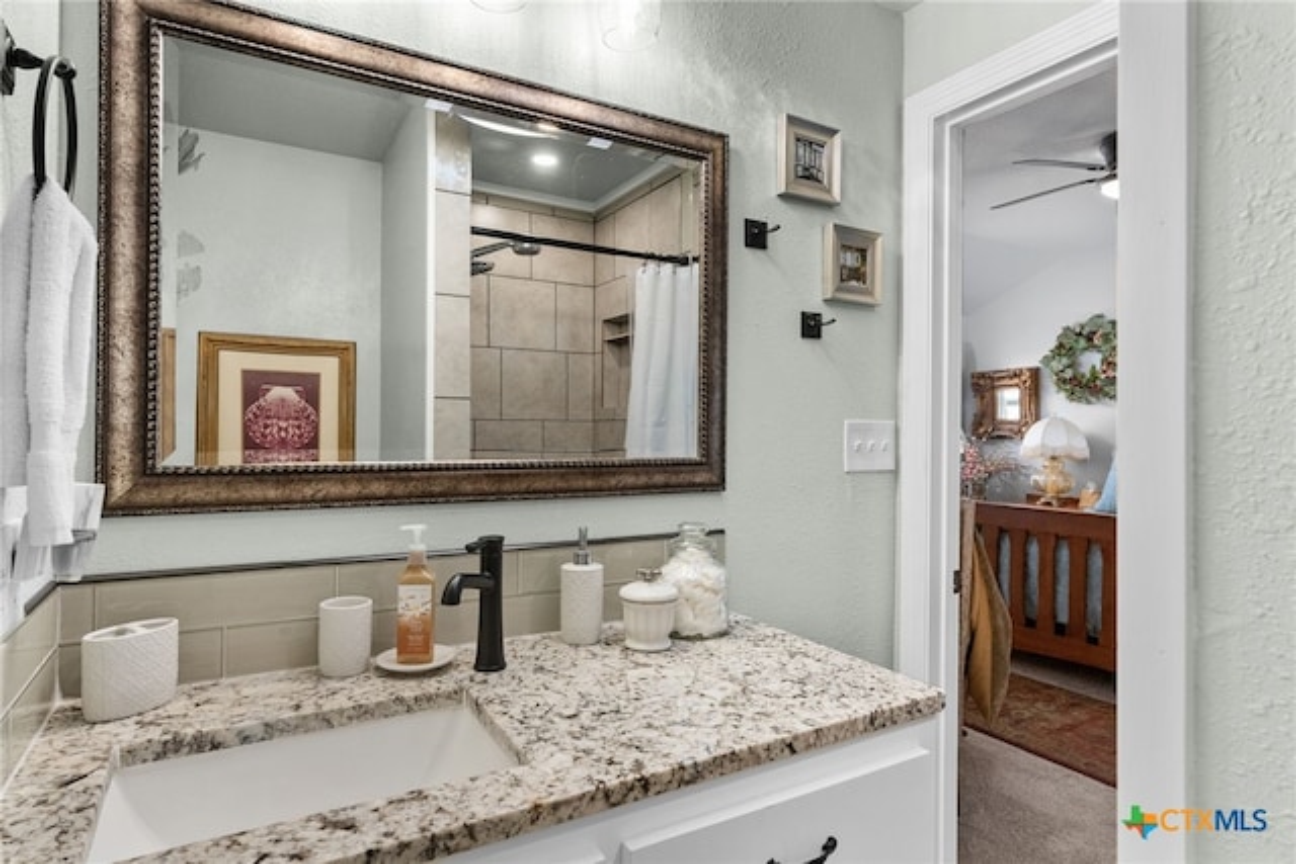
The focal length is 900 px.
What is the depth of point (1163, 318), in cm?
75.2
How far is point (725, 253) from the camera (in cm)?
196.1
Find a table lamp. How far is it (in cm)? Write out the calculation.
Location: (1054, 454)
Edge pixels: (1051, 504), (1056, 417)
Span in pixels = sqrt((1056 - 1051)^2 + (504 - 417)^2) = 87 px
Physical span: about 45.5 cm
Depth = focal length * physical span / span in pixels = 900 * 45.5 / 87 = 470.7 cm
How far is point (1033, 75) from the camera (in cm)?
195.5
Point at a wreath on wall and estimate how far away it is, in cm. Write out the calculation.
Location: (1074, 351)
Edge pixels: (1078, 401), (1092, 316)
Span in pixels = sqrt((1092 - 1078)^2 + (401 - 316)^2) = 86 px
Physical span: about 46.1 cm
Depth = focal length * physical span / span in pixels = 900 * 46.1 / 86 = 482.4 cm
